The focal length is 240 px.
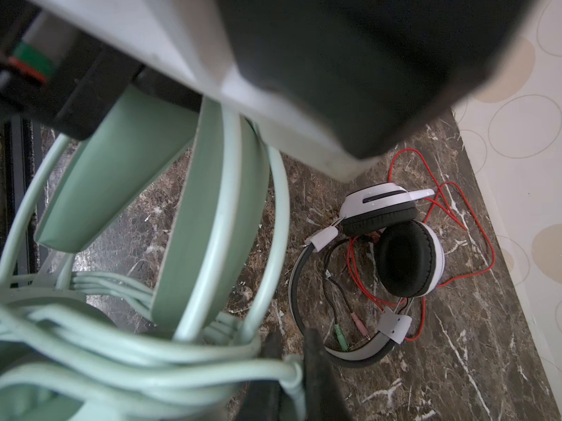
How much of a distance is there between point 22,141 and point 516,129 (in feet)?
2.43

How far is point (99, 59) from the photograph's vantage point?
0.217 ft

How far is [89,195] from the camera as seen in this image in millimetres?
145

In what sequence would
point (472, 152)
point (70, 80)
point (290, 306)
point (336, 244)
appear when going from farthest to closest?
point (472, 152) → point (336, 244) → point (290, 306) → point (70, 80)

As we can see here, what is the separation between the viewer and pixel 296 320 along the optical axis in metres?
0.28

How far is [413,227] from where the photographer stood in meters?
0.30

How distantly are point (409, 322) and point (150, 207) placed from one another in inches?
13.68

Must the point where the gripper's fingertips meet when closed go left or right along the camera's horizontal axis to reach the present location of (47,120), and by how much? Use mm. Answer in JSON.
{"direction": "left", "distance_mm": 65}

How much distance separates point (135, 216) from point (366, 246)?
0.32 meters

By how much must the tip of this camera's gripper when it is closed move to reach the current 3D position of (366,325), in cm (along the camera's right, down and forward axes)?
(12.1, 10.7, 24.6)

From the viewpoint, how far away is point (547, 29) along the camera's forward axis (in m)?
0.36

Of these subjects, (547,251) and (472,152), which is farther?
(472,152)

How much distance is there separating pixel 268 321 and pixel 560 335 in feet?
1.75

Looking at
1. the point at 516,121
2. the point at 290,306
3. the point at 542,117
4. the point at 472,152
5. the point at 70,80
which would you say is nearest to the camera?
the point at 70,80

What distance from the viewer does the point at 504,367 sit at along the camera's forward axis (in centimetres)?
39.8

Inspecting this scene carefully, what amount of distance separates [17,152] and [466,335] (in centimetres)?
66.6

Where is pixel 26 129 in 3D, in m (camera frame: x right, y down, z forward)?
(-0.280, -0.084, 0.276)

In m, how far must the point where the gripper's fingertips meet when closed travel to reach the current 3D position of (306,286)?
0.24

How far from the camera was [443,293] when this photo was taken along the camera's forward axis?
39.3 centimetres

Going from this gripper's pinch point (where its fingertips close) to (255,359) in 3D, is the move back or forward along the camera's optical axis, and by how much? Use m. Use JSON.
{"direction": "back", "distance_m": 0.017}

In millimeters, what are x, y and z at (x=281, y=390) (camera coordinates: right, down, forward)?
(0, 49, 70)

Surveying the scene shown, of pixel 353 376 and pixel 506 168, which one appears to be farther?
pixel 506 168

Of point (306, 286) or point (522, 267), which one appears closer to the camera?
point (306, 286)

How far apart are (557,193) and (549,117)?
4.85 inches

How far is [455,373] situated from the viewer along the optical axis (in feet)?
1.20

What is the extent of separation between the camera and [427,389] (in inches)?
13.63

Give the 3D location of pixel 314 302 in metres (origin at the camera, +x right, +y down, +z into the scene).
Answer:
(0.047, 0.119, 0.326)
